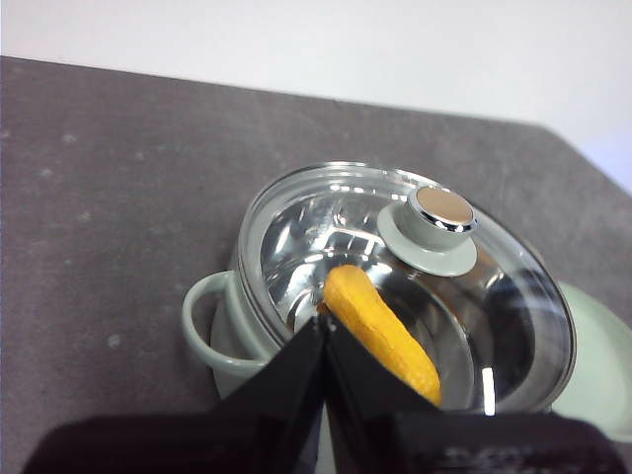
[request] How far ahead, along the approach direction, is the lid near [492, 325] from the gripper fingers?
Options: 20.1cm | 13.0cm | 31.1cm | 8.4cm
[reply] 20.1cm
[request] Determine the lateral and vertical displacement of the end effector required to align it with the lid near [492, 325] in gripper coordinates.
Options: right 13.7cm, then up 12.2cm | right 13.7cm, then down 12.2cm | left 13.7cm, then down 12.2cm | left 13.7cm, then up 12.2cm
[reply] right 13.7cm, then down 12.2cm
